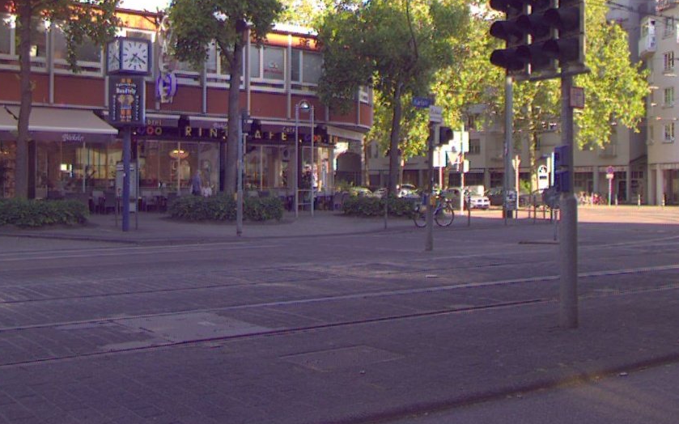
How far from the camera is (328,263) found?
12918 mm

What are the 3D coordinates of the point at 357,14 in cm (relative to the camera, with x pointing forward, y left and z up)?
(3631, -70, 858)

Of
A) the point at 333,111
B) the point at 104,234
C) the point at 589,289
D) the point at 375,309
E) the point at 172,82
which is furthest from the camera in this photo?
the point at 333,111

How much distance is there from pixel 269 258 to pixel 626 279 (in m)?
5.40

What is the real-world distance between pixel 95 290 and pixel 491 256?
7.79 m

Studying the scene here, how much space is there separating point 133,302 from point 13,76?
21721mm

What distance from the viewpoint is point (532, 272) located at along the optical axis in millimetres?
12390

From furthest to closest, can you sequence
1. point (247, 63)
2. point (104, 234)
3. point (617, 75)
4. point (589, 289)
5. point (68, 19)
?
point (617, 75) → point (247, 63) → point (68, 19) → point (104, 234) → point (589, 289)

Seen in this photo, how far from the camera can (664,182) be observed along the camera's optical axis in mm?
78870

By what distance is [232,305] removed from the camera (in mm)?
8446

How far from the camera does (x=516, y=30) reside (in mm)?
7855

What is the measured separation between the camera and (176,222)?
960 inches

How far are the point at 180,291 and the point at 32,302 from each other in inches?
68.1

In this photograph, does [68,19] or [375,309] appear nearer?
[375,309]

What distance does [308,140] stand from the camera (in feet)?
109

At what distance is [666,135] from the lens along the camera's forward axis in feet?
226

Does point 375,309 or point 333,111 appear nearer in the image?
point 375,309

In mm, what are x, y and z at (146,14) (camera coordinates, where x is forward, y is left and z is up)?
(30812, 7723, 7557)

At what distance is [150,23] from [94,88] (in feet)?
11.9

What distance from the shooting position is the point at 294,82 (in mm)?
38698

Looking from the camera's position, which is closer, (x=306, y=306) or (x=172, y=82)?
(x=306, y=306)

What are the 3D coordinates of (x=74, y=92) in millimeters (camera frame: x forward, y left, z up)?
(28877, 10016, 4314)

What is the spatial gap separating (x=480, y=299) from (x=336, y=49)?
2429 centimetres
